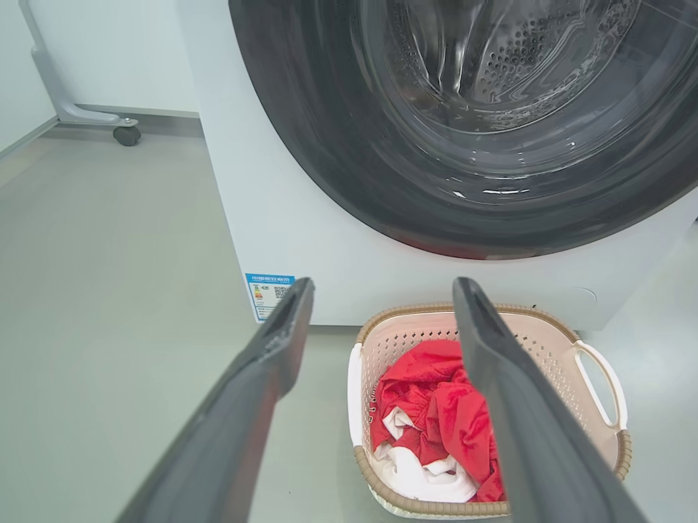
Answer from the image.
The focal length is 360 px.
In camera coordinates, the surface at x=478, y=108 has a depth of 35 centimetres.
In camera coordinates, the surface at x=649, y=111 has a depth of 32 centimetres.
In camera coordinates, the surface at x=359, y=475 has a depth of 45 centimetres.
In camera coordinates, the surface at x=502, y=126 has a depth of 36 centimetres.
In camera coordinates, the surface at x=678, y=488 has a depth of 43 centimetres.
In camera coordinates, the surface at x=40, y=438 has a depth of 47 centimetres.
